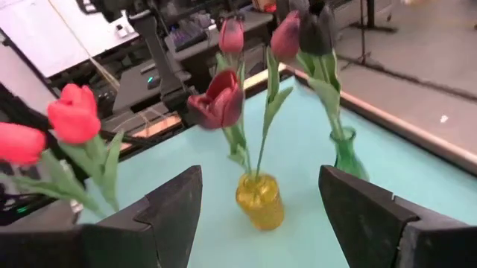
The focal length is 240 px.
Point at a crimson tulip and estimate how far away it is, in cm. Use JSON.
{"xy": [214, 106], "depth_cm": 18.3}
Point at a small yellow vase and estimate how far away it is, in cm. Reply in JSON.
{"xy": [257, 194], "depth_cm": 37.8}
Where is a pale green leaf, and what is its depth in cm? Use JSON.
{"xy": [273, 106], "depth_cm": 28.7}
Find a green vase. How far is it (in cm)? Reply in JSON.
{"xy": [348, 163], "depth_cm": 37.4}
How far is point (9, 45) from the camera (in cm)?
251.9
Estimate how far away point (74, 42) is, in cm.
272.6
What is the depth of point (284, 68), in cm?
87.4
